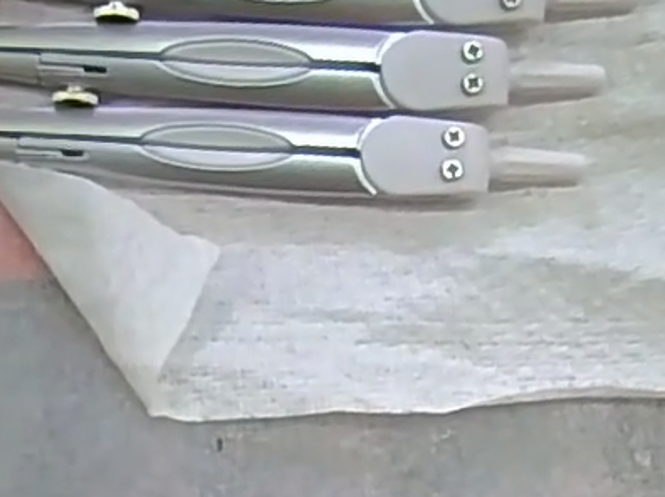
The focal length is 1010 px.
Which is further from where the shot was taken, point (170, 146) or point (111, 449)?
point (170, 146)

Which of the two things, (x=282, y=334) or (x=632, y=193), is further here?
(x=632, y=193)

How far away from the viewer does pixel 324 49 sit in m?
0.184

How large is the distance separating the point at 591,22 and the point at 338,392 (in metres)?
0.088

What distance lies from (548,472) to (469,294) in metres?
0.034

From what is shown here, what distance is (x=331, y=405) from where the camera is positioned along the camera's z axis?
16.4 cm

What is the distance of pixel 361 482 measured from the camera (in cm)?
16.7

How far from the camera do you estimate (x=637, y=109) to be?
193mm

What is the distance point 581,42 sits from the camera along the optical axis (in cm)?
19.3

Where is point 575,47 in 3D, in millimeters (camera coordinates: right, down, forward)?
(47, -39, 193)

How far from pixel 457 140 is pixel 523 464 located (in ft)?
0.193

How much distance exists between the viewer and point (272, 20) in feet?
0.603

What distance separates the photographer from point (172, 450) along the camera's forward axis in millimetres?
160

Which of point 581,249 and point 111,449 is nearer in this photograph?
point 111,449

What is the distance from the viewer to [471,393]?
175 mm

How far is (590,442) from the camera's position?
18.4 centimetres

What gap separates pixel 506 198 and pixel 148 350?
0.074 meters

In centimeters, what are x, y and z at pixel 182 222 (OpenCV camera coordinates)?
(-2.7, -0.5, 18.3)

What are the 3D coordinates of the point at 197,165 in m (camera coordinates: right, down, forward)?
(-0.024, -0.015, 0.181)

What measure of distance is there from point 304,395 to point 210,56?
6.4 centimetres

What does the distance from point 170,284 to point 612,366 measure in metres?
0.083
